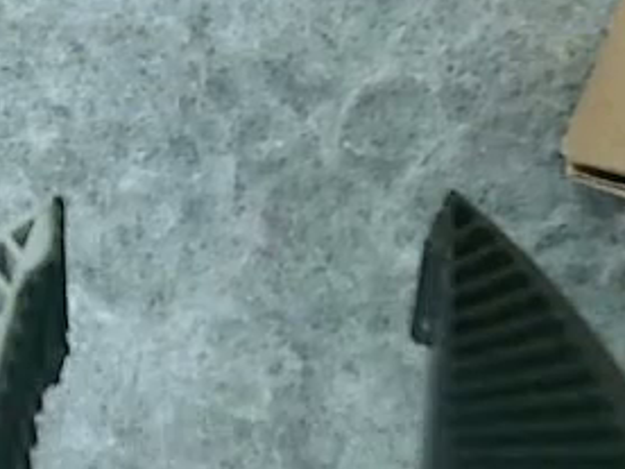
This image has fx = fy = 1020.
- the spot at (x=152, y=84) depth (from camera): 16.2 cm.
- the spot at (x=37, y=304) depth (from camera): 11.3 cm.
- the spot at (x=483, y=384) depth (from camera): 10.9 cm.
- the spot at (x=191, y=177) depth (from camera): 16.6 cm.
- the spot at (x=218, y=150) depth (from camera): 16.6 cm.
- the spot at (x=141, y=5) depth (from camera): 15.9 cm.
